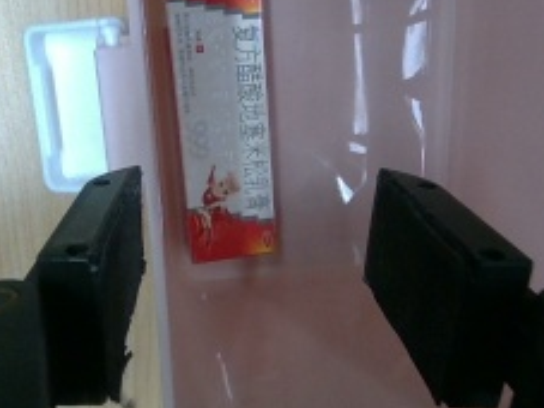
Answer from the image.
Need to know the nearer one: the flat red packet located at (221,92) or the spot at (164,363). the spot at (164,363)
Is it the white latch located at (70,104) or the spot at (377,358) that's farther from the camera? the spot at (377,358)
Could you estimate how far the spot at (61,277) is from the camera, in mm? 69 millimeters
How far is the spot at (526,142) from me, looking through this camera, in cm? 22.9 centimeters
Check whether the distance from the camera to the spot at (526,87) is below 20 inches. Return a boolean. true
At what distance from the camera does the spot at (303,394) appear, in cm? 18.8 centimeters
